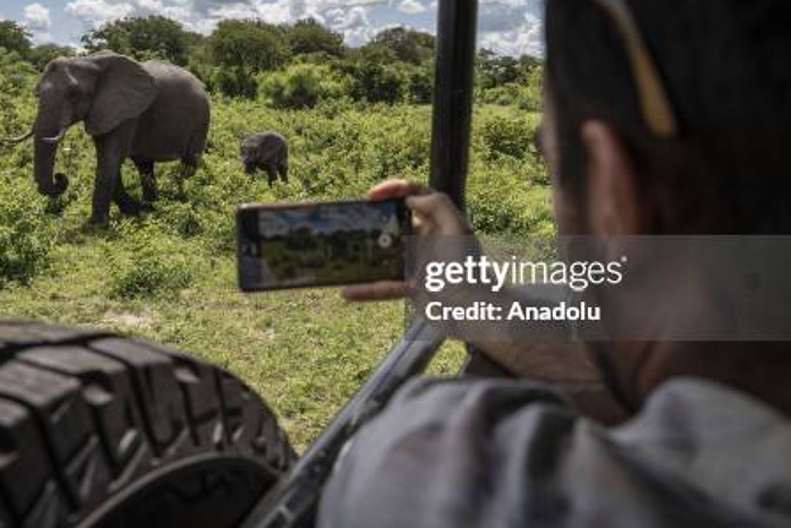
In the real world, how wide is the smartphone? Reply in plain English.
=> I'd estimate 0.07 meters.
